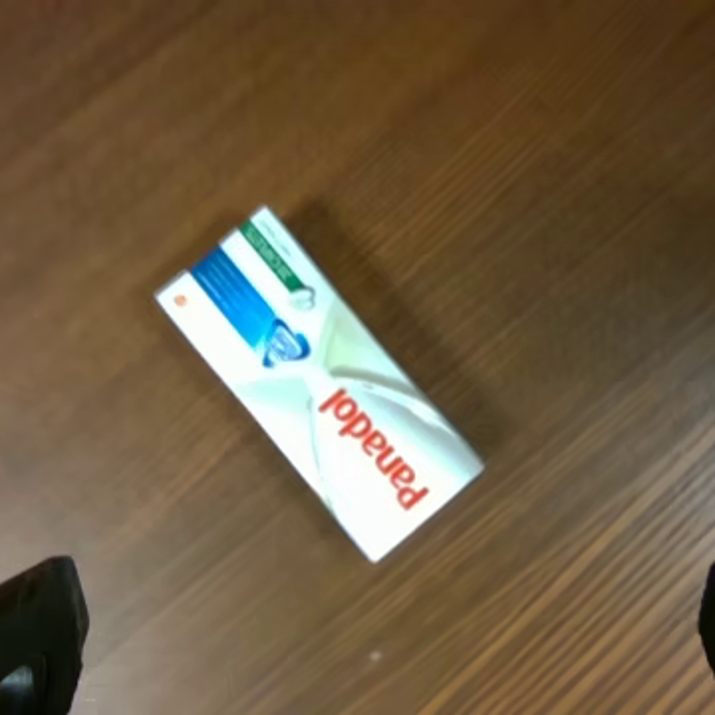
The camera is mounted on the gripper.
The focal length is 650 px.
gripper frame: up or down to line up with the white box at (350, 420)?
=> down
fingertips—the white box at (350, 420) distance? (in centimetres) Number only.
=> 12.8
